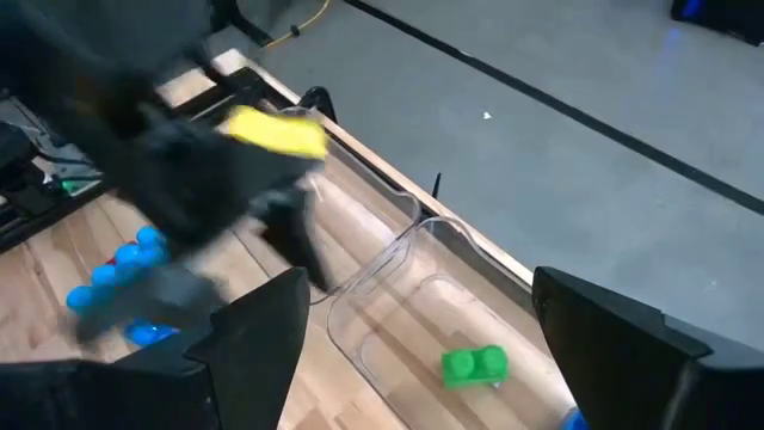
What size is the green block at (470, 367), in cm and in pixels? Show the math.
Physical span ≈ 6.6 cm
Edges: (441, 371), (508, 362)
Span in pixels = sqrt((508 - 441)^2 + (371 - 362)^2) = 68 px
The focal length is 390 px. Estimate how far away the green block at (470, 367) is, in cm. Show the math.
Depth = focal length * physical span / span in pixels = 390 * 6.6 / 68 = 37.9 cm
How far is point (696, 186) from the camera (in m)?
1.594
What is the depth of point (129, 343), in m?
0.457
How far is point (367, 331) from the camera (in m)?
0.446
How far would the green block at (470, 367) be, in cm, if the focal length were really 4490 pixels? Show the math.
Depth = focal length * physical span / span in pixels = 4490 * 6.6 / 68 = 435.8 cm
